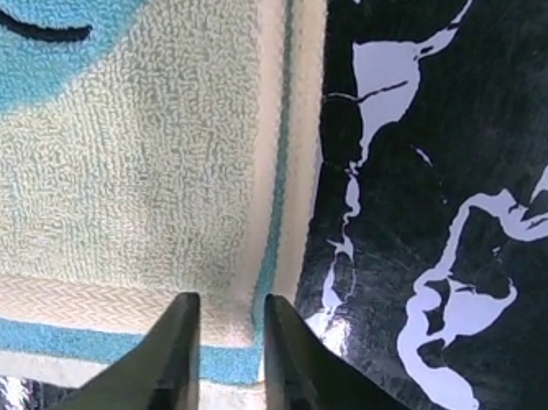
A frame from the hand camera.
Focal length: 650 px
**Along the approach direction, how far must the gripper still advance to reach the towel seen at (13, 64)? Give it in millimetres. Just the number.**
30

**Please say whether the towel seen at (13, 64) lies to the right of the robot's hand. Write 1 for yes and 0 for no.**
0

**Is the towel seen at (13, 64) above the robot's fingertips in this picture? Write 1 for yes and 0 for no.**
1

